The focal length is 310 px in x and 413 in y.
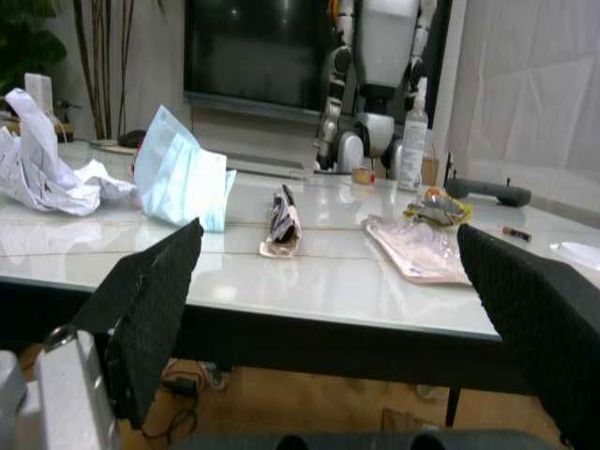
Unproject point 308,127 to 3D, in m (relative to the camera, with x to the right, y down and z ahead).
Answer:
(0.090, -0.620, 2.611)

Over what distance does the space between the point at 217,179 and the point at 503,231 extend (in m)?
0.478

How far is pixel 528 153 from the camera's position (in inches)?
63.72

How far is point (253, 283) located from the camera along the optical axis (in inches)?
9.93

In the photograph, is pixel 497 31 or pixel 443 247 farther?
pixel 497 31

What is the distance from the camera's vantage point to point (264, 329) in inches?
8.92

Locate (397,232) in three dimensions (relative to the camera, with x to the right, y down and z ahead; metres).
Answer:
(0.134, 0.009, 0.412)

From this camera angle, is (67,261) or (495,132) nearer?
(67,261)

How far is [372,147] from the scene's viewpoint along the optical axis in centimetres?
114.1

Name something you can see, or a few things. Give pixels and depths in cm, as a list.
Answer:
- mask [183,179]: 35.2 cm

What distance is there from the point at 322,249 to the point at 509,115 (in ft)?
6.349

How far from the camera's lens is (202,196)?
35.0 cm

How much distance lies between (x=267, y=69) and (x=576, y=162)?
1945 mm

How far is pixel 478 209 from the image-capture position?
0.720m

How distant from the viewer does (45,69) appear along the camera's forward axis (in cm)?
231.8

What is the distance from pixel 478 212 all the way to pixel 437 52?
1979mm

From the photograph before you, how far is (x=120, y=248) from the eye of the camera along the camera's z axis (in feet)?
0.891

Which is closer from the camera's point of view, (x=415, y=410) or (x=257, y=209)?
(x=257, y=209)
